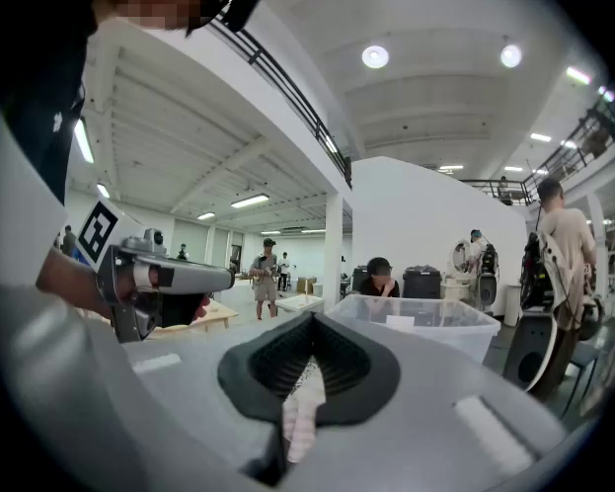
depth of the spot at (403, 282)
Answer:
Looks like 257.6 cm.
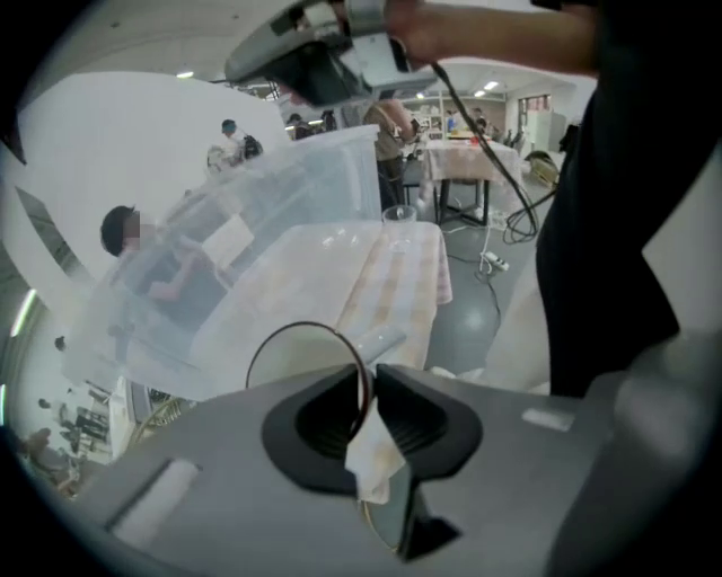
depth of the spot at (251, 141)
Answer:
Looks like 168.4 cm.
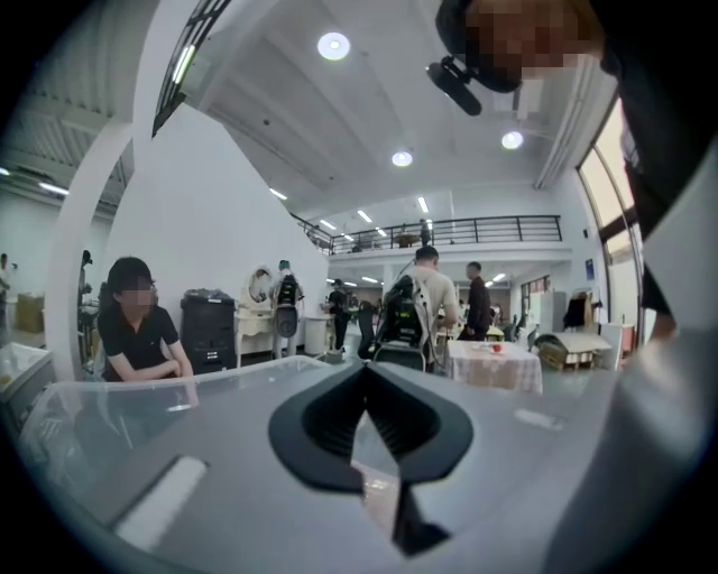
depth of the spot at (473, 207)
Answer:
Looks like 537.7 cm.
